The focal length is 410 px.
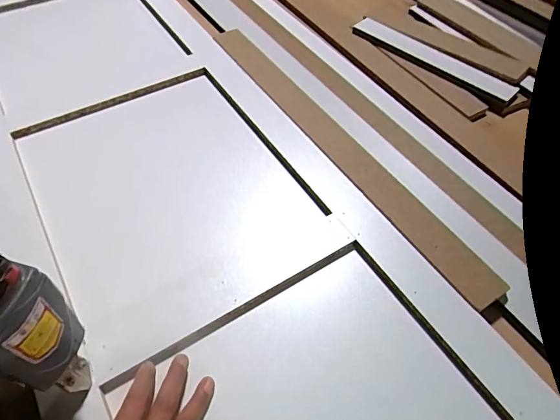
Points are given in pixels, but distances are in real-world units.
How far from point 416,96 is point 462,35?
0.651 feet

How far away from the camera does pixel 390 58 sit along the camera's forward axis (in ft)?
2.316

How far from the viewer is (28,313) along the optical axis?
0.845 feet

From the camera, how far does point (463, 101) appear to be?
0.637 m

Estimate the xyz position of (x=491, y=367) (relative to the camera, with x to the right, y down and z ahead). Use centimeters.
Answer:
(20.0, 14.9, 38.6)

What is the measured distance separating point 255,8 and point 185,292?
1.931 feet

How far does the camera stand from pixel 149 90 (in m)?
0.638

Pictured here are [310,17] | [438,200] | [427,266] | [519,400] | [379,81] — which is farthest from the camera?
[310,17]

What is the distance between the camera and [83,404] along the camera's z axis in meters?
0.362

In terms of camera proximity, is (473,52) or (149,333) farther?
(473,52)

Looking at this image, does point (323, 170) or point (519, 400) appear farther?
point (323, 170)

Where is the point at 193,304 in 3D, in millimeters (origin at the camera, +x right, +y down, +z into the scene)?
(-90, 98, 425)

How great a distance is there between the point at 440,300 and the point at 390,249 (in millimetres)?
76

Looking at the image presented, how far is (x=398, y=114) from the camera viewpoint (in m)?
0.622

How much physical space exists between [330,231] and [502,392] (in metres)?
0.229

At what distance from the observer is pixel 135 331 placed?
1.333ft

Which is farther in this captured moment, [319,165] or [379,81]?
[379,81]

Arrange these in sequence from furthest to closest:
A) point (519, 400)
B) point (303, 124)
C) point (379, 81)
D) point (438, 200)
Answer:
1. point (379, 81)
2. point (303, 124)
3. point (438, 200)
4. point (519, 400)

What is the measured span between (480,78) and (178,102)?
488 mm

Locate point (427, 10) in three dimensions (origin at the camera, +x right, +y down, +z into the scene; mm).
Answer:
(283, -385, 783)

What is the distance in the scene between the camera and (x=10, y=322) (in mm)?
248

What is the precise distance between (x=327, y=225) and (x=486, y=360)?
0.695 ft

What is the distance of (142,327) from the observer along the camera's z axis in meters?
0.409
